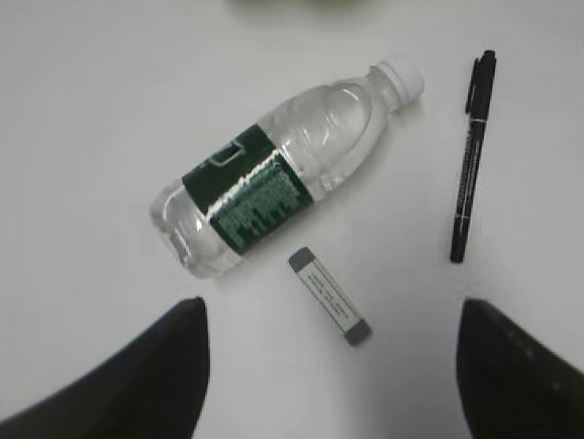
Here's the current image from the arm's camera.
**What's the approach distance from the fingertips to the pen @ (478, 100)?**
Approximately 8.7 inches.

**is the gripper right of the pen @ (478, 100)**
No.

